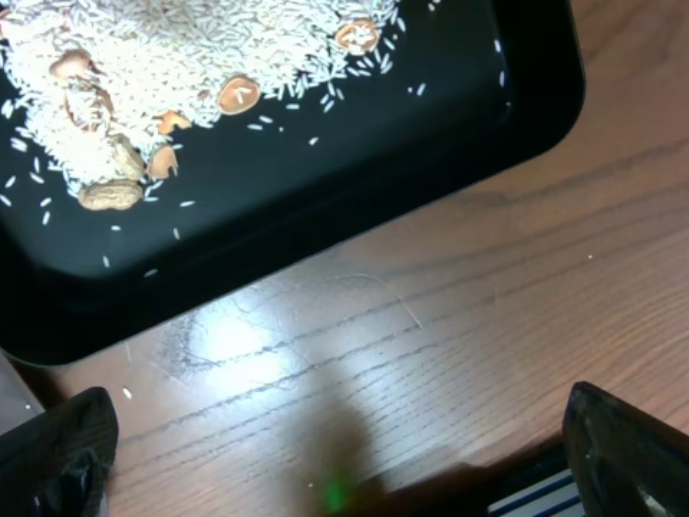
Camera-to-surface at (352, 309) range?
258 mm
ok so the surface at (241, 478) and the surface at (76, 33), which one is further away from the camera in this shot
The surface at (241, 478)
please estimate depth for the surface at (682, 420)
329 mm
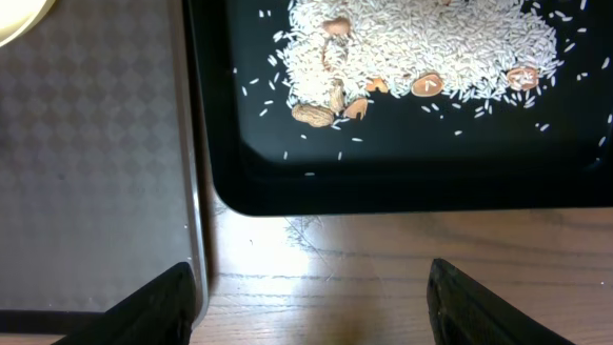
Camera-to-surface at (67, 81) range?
226 mm
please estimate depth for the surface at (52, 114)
234 mm
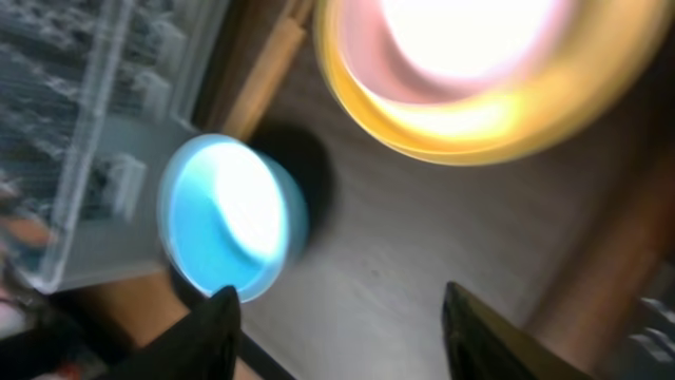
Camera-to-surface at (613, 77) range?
181 mm
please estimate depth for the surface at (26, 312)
410 mm
